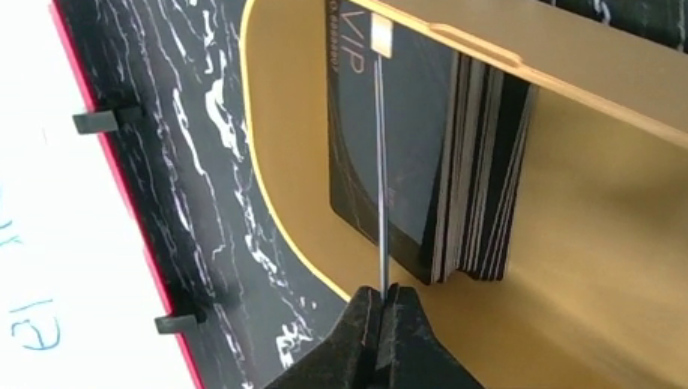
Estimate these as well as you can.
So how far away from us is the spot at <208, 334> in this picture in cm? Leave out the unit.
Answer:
51.6
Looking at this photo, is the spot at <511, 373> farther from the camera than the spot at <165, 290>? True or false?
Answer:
False.
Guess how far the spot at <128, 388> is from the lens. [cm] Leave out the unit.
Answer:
51.5
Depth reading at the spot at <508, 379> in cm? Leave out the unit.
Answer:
18.1
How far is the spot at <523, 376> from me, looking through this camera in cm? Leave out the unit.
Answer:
18.2
